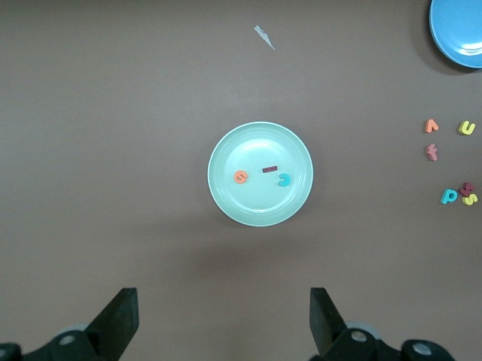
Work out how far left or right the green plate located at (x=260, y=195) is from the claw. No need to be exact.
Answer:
right 4 cm
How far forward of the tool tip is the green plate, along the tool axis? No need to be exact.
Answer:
41 cm
